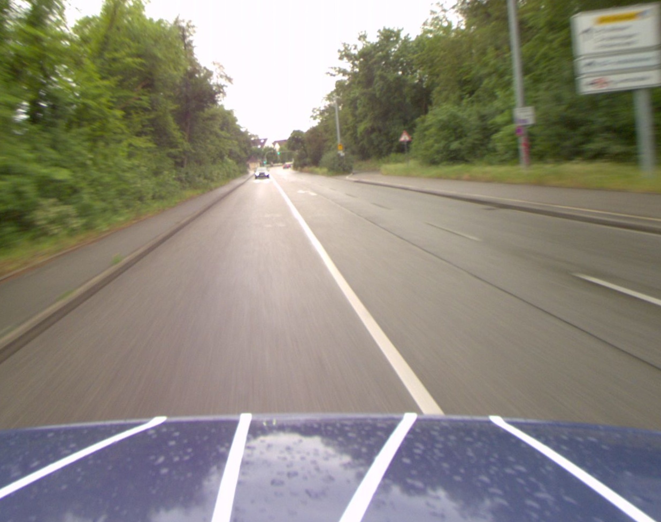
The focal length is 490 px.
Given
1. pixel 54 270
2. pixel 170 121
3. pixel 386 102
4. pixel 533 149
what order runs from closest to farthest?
pixel 54 270 < pixel 533 149 < pixel 170 121 < pixel 386 102

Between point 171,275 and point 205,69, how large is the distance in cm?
2741

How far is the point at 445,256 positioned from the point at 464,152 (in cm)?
2235

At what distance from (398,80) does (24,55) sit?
46635 millimetres

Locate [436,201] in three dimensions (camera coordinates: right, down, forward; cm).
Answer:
(363, -224, 1838)

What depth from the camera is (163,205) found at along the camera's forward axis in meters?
17.0

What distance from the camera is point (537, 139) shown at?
77.5 ft

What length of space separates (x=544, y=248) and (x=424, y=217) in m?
4.91

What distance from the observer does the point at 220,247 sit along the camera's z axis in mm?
9956

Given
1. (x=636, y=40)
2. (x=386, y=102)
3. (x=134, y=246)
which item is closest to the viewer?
(x=134, y=246)

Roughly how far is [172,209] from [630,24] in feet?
50.1

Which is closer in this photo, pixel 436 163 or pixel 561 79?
pixel 561 79

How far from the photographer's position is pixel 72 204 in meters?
10.6

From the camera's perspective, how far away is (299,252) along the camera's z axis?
9437mm

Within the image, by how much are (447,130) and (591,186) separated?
596 inches

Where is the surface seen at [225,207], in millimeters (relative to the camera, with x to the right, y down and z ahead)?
(-4370, -2152, 19410)

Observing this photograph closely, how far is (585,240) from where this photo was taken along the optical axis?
32.2 ft

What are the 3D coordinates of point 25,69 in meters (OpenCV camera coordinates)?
(-9.43, -5.78, 12.96)

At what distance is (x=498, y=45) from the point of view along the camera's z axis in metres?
31.8

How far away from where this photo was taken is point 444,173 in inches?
1112

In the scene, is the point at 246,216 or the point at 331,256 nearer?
the point at 331,256

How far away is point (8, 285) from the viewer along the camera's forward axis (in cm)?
631

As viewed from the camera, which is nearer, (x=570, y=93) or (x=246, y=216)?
(x=246, y=216)
